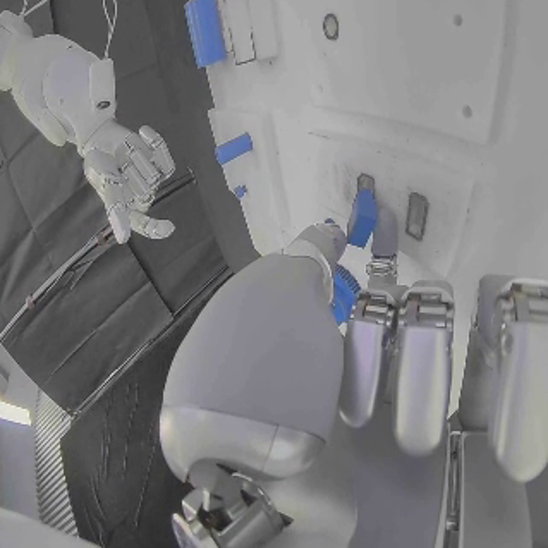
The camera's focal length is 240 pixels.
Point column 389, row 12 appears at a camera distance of 7.0 centimetres.
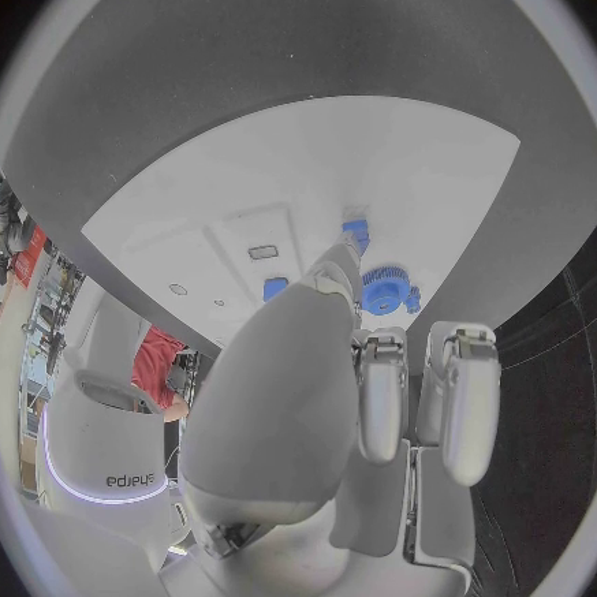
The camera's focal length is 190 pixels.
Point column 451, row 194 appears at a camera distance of 9.7 centimetres.
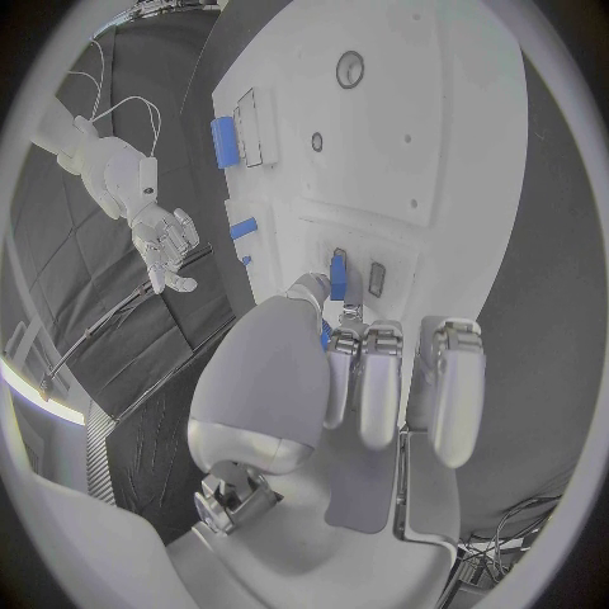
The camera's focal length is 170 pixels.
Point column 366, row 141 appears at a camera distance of 8.8 centimetres.
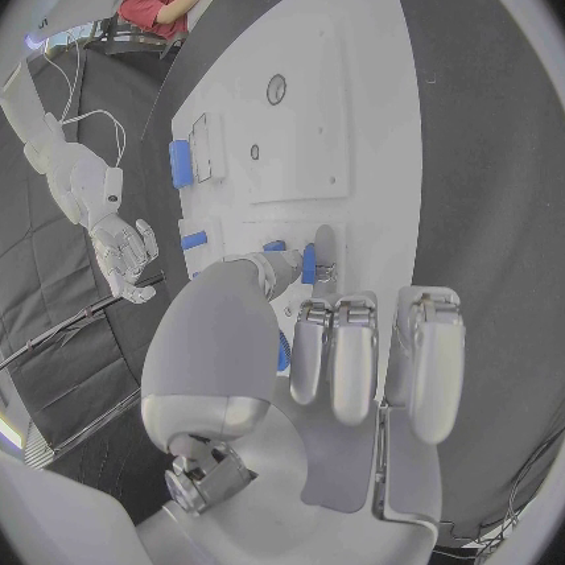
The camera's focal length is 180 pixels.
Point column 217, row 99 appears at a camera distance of 17.5 centimetres.
